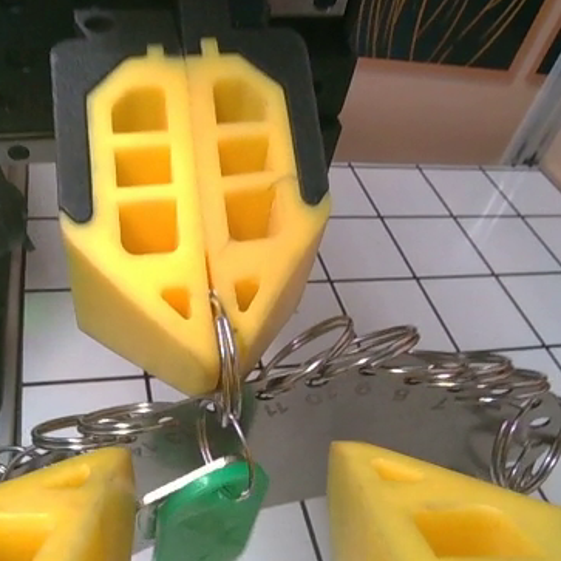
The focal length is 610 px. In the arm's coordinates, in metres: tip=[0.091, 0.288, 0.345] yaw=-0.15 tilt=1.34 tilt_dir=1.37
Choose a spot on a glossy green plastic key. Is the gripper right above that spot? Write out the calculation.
Glossy green plastic key: pixel (206, 516)
Where the gripper would land: (206, 542)
Error right in the image ≈ 0.000 m
Error up in the image ≈ 0.004 m
Image right, in the arm's axes = (cos(yaw), sin(yaw)) = (cos(-0.15), sin(-0.15)) = (0.989, -0.149)
Image up, in the arm's axes = (-sin(yaw), cos(yaw)) = (0.149, 0.989)
Move = error right · image right + error up · image up = 0.000 · (0.989, -0.149) + 0.004 · (0.149, 0.989) = (0.001, 0.004) m
New position = tip + move = (0.091, 0.288) + (0.001, 0.004) = (0.092, 0.292) m
Distance to move = √(0.001² + 0.004²) = 0.004 m
Lined up (within 0.02 m)? 0.004 < 0.02, so yes
